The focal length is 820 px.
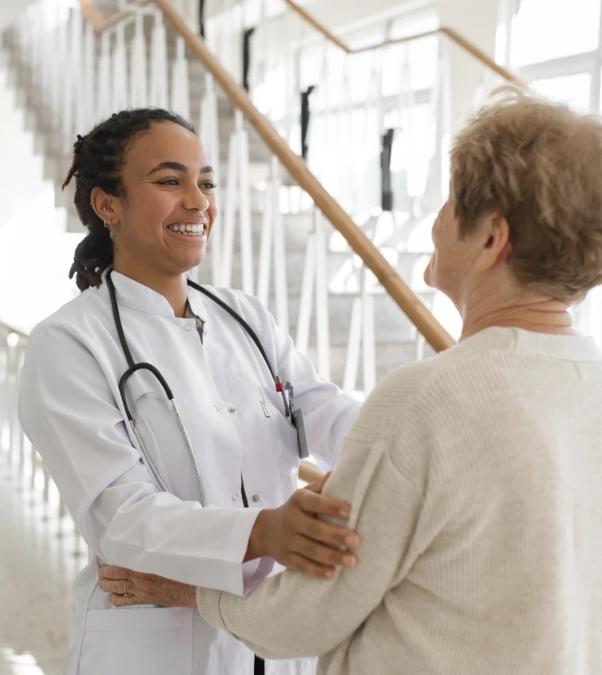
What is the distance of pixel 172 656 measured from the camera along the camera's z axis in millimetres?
1328

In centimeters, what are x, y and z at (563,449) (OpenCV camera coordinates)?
(29, 12, 91)

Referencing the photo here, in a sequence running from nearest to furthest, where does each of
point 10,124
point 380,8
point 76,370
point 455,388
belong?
point 455,388
point 76,370
point 380,8
point 10,124

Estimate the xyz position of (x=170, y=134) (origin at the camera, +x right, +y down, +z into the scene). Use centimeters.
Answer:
(-24, -38, 152)

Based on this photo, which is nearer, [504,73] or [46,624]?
[46,624]

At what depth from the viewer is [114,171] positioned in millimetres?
1514

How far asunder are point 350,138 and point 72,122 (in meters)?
1.76

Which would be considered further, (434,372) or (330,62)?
(330,62)

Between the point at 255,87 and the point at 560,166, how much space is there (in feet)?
18.5

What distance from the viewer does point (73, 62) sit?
4797mm

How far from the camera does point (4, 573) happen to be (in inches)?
147

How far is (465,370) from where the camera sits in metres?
0.90

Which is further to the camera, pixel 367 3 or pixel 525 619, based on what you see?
pixel 367 3

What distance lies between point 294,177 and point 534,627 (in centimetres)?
197

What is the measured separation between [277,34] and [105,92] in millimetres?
4164

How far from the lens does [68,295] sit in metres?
8.92

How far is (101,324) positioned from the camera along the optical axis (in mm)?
1374

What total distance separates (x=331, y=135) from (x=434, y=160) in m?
2.21

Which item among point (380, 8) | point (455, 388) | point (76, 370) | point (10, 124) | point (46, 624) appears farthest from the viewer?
point (10, 124)

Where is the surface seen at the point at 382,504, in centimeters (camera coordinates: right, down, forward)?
(9, 19, 91)

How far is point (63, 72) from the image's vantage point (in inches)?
197

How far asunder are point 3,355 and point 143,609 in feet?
12.7

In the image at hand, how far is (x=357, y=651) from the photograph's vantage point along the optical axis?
3.29 ft
